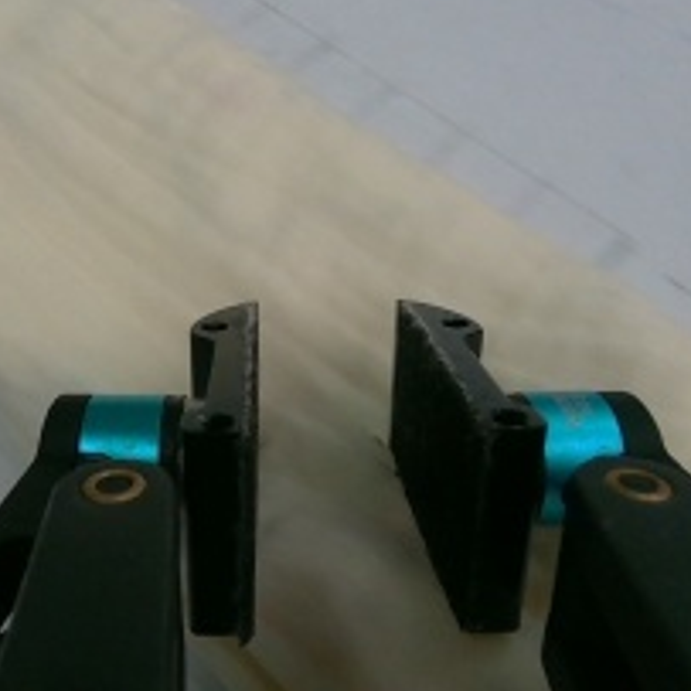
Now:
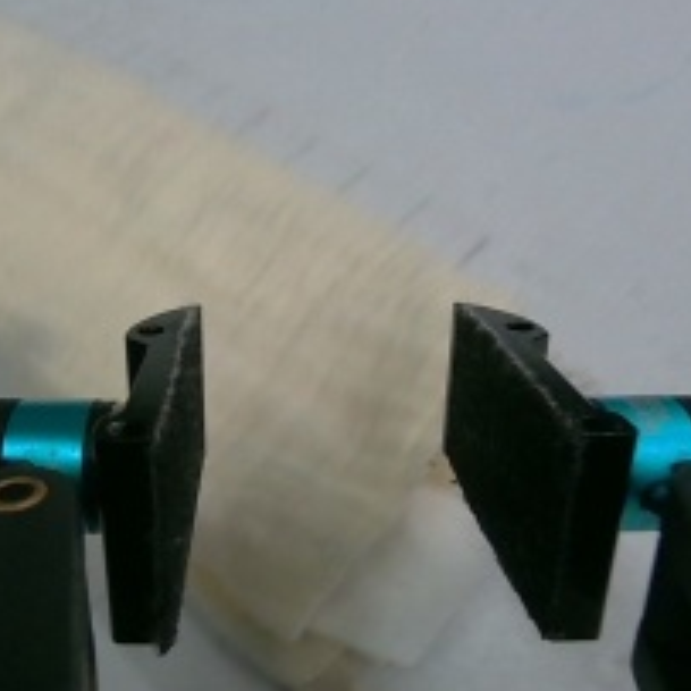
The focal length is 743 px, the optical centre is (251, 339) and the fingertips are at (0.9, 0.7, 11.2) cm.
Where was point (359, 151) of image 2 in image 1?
[449, 109]
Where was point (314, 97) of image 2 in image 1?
[389, 27]
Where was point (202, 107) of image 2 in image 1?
[245, 31]
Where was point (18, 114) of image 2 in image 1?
[23, 41]
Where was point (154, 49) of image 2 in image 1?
out of view
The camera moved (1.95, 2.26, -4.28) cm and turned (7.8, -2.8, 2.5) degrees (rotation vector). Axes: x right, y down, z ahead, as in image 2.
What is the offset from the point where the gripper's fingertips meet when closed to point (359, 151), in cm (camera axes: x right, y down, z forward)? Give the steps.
In image 1: (449, 109)
Lens distortion: small
Without the rotation = (449, 109) rotated by (-7.8, 2.8, -2.5) degrees = (473, 205)
Shift in x = 473 − 359 = 114 px
Pixels from centre = 473 − 251 = 222 px
Depth = (focal length × move right − pixels from centre × move ahead) ÷ shift = (743 × 1.95 − 222 × (-4.28)) ÷ 114 = (1448.85 − (-950.16)) ÷ 114 = 2399.01 ÷ 114 = 21.0 cm
Right of the camera = (x − centre x) × depth ÷ focal length = (359 − 251) × 21.0 ÷ 743 = 3.1 cm
Down from the camera = (y − centre y) × depth ÷ focal length = (151 − 339) × 21.0 ÷ 743 = -5.3 cm
Offset = (right, down, depth) − fingertips = (3.1, -5.3, 21.0) − (0.9, 0.7, 11.2) = (2.2, -6.0, 9.8) cm
Would the fingertips close on that exact spot? no
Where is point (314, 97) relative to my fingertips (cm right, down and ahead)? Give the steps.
In image 1: (389, 27)
Lens distortion: small
Without the rotation = (389, 27) rotated by (-7.8, 2.8, -2.5) degrees = (408, 132)
Shift in x = 408 − 314 = 94 px
Pixels from centre = 408 − 251 = 157 px
Depth = (focal length × move right − pixels from centre × move ahead) ÷ shift = (743 × 1.95 − 157 × (-4.28)) ÷ 94 = (1448.85 − (-671.96)) ÷ 94 = 2120.81 ÷ 94 = 22.6 cm
Right of the camera = (x − centre x) × depth ÷ focal length = (314 − 251) × 22.6 ÷ 743 = 1.9 cm
Down from the camera = (y − centre y) × depth ÷ focal length = (97 − 339) × 22.6 ÷ 743 = -7.4 cm
Offset = (right, down, depth) − fingertips = (1.9, -7.4, 22.6) − (0.9, 0.7, 11.2) = (1.0, -8.1, 11.4) cm
Would the fingertips close on that exact spot? no
